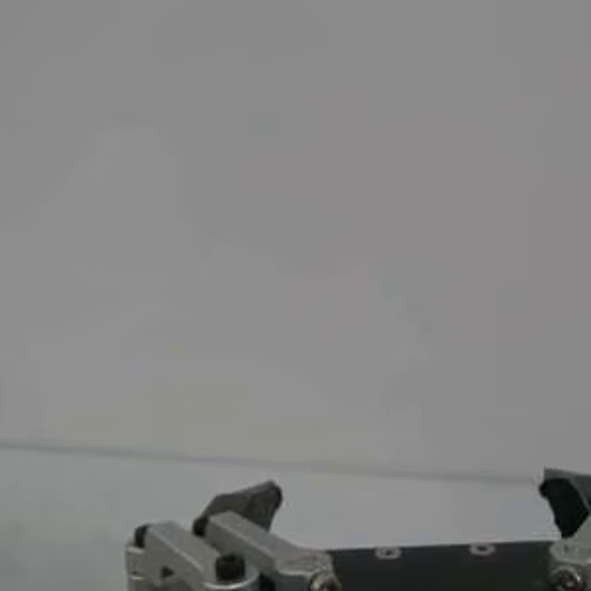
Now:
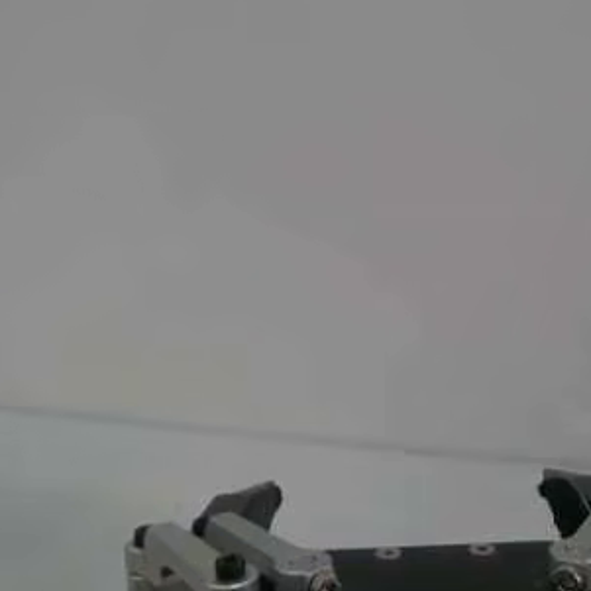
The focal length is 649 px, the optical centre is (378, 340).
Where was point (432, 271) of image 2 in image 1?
[470, 293]
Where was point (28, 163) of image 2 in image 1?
[50, 196]
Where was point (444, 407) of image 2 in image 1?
[486, 433]
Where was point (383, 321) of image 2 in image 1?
[420, 345]
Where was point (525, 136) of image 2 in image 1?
[563, 149]
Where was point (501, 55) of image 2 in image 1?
[536, 67]
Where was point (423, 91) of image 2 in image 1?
[455, 107]
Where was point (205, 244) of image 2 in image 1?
[233, 272]
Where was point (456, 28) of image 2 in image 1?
[488, 41]
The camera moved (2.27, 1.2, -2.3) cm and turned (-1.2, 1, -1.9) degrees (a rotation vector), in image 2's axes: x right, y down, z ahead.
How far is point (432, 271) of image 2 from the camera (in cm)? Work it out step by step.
In image 1: (470, 293)
Lens distortion: small
Corrected for the turn = (470, 293) rotated by (1.2, -1, 1.9) degrees = (460, 282)
Parallax in x = 460 − 432 = 28 px
Pixels from centre = 460 − 378 = 82 px
Depth = (focal length × move right − pixels from centre × move ahead) ÷ parallax = (649 × 2.27 − 82 × (-2.3)) ÷ 28 = (1473.23 − (-188.6)) ÷ 28 = 1661.83 ÷ 28 = 59.4 cm
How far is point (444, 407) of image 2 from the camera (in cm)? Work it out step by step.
In image 1: (486, 433)
Lens distortion: small
Corrected for the turn = (486, 433) rotated by (1.2, -1, 1.9) degrees = (471, 422)
Parallax in x = 471 − 444 = 27 px
Pixels from centre = 471 − 378 = 93 px
Depth = (focal length × move right − pixels from centre × move ahead) ÷ parallax = (649 × 2.27 − 93 × (-2.3)) ÷ 27 = (1473.23 − (-213.9)) ÷ 27 = 1687.13 ÷ 27 = 62.5 cm
